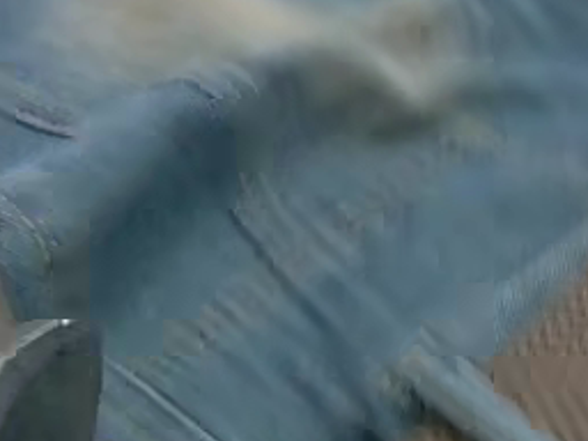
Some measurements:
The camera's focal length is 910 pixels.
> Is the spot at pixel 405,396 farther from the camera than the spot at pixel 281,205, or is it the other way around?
The spot at pixel 281,205
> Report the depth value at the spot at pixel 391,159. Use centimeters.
26.2 centimetres
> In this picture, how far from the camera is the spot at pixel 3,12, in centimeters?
30.5 centimetres
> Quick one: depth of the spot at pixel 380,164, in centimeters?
26.0 centimetres
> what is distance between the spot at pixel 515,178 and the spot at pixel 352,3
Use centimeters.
9.7 centimetres
